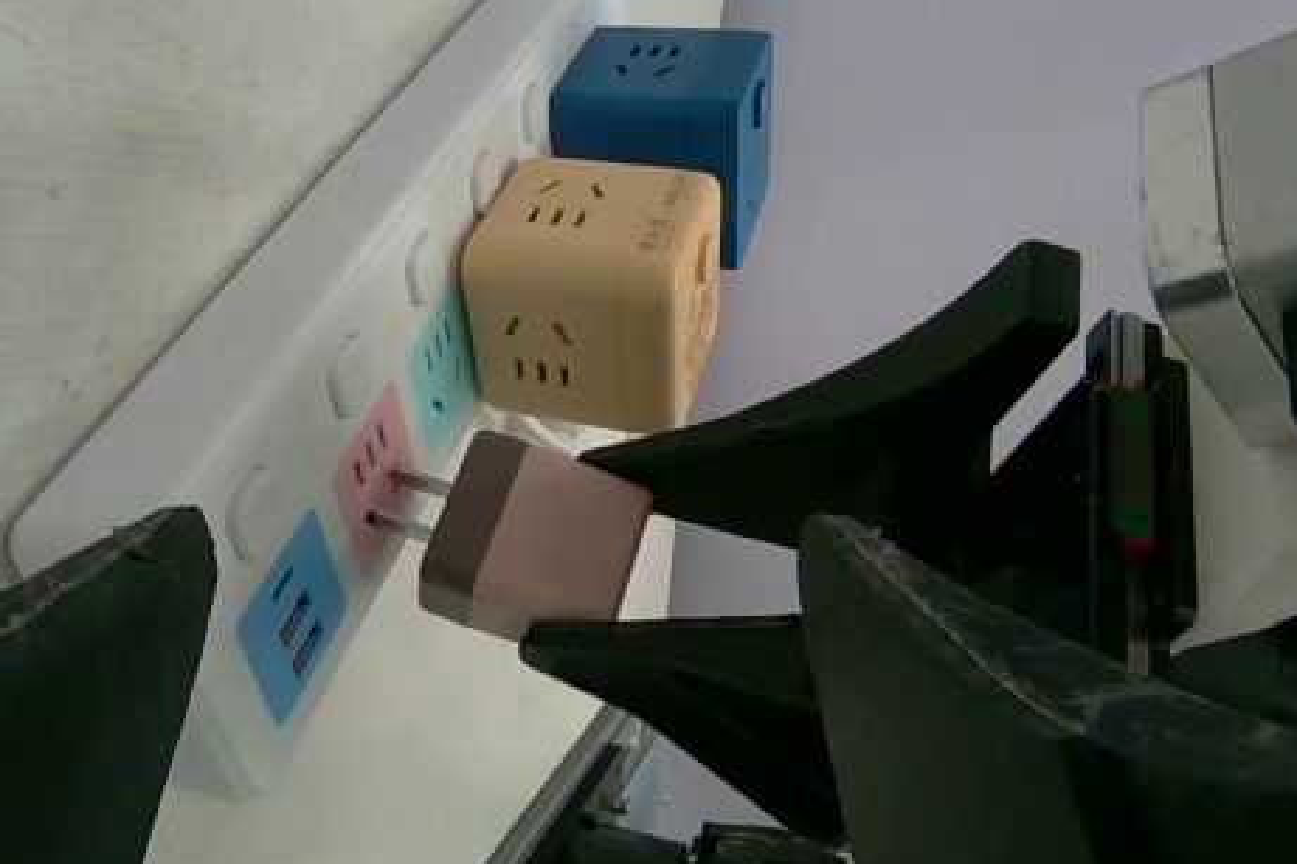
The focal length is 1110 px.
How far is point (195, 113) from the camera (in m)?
0.226
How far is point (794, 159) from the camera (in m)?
0.772
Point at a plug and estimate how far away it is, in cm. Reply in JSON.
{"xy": [535, 541], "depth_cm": 24.5}
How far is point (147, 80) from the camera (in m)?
0.210
